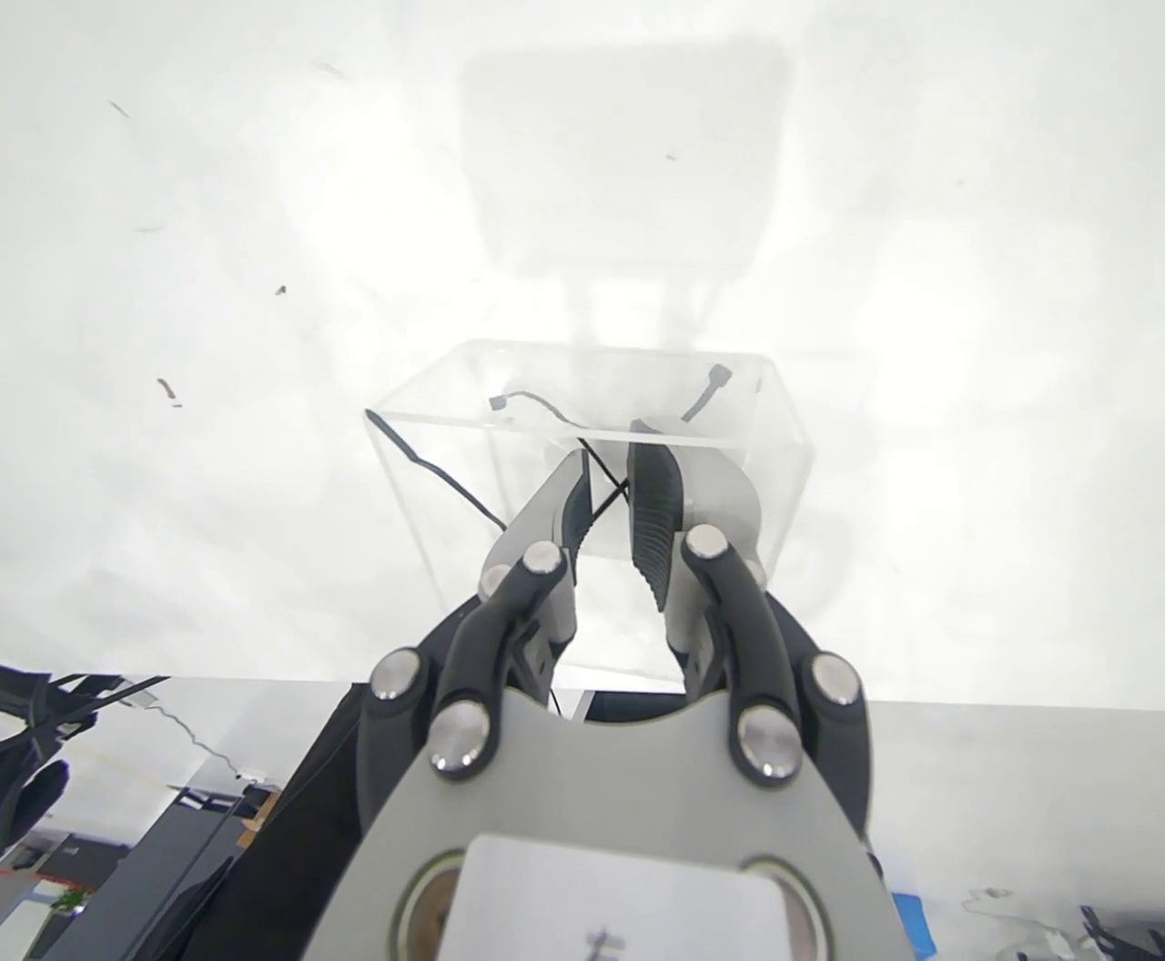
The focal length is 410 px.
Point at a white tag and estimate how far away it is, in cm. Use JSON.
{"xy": [528, 899], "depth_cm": 4.4}
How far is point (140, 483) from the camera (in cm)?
18.3
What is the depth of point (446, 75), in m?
0.087
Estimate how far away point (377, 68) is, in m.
0.088
